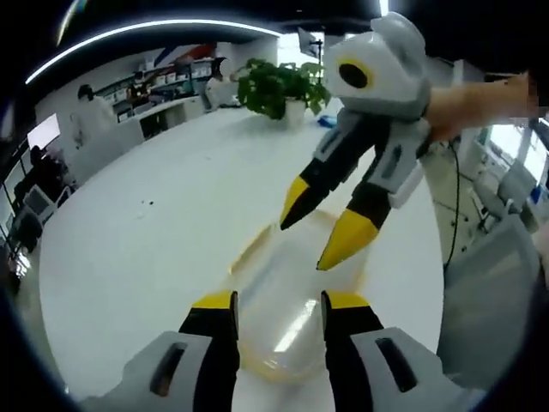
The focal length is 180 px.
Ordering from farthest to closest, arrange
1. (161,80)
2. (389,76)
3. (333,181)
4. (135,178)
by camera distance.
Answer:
1. (161,80)
2. (135,178)
3. (333,181)
4. (389,76)

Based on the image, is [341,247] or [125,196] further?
[125,196]

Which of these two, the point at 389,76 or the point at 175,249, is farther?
the point at 175,249

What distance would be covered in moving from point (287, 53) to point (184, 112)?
3.503m

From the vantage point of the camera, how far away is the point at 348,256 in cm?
11.1

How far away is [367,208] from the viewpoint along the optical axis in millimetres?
105

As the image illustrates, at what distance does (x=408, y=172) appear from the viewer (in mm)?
93

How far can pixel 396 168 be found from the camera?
100 millimetres

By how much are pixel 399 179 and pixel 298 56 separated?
5.388 metres

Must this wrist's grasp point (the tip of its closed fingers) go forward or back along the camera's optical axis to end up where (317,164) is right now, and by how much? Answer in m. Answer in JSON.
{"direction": "forward", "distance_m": 0.033}

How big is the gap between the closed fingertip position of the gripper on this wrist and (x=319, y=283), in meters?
0.117

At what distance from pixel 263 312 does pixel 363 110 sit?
0.236 meters

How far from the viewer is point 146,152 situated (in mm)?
590

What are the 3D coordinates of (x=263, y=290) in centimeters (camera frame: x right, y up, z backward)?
(-2.1, -10.6, -21.1)

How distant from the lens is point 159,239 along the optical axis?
0.267 metres

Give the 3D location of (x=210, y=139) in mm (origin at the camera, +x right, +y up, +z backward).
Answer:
(-259, 247, -607)

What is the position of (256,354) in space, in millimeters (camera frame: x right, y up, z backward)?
(-26, -162, -150)

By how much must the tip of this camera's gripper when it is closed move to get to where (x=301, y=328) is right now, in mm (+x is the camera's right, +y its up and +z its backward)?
(26, -89, -50)

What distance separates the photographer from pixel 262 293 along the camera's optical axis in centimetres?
20.8

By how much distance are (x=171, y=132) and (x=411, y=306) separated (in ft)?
3.494

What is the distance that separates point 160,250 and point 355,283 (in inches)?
11.94

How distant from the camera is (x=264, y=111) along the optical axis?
628 millimetres

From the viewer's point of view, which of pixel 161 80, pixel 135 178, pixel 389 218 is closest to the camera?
pixel 389 218

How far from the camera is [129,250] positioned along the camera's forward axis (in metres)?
0.242

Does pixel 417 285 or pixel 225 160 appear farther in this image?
pixel 225 160

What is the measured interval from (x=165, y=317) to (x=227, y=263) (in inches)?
4.82

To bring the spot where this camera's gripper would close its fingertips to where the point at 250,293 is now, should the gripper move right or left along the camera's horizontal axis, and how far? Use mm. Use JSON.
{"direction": "left", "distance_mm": 36}
